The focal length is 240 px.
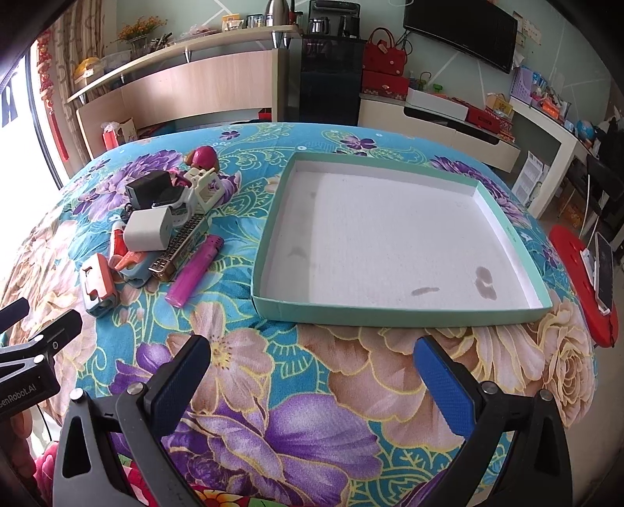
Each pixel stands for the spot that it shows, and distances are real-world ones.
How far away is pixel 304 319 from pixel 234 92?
5.051 ft

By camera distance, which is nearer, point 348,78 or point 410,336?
point 410,336

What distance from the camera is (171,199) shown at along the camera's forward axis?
209mm

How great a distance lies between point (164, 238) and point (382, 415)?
232 mm

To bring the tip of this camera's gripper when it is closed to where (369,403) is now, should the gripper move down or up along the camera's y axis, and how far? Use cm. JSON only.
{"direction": "down", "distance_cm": 5.4}

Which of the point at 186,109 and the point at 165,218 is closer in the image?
the point at 165,218

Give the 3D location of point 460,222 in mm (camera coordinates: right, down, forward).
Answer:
(192, -60, 261)

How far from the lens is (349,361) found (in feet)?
0.52

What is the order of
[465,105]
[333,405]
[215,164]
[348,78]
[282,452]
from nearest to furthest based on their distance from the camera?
[282,452] < [333,405] < [215,164] < [348,78] < [465,105]

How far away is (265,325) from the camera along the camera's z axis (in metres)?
0.18

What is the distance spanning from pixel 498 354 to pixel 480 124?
1747 millimetres

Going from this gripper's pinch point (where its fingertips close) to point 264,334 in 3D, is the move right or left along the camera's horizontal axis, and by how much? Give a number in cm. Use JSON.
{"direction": "left", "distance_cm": 3.6}

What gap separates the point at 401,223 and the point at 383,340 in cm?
14.0

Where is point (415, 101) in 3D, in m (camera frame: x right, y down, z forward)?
(0.625, -0.998, 1.078)

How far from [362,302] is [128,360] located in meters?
0.20

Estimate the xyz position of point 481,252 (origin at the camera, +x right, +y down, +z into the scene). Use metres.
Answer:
(0.200, -0.018, 0.228)

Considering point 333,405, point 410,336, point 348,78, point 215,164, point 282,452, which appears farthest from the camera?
point 348,78

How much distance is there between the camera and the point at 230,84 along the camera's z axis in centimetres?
107.0

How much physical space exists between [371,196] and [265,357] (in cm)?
22.3

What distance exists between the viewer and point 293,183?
11.61 inches

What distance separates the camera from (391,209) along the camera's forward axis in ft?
0.88

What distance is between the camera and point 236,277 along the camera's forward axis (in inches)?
7.89

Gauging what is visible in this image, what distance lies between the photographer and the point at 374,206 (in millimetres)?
268

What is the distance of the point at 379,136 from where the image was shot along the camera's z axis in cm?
41.3

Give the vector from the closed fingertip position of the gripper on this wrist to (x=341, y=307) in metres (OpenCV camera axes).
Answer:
(0.019, -0.011, 0.024)

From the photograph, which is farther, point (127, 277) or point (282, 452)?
point (127, 277)

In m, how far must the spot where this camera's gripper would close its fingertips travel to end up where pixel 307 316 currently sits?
0.04
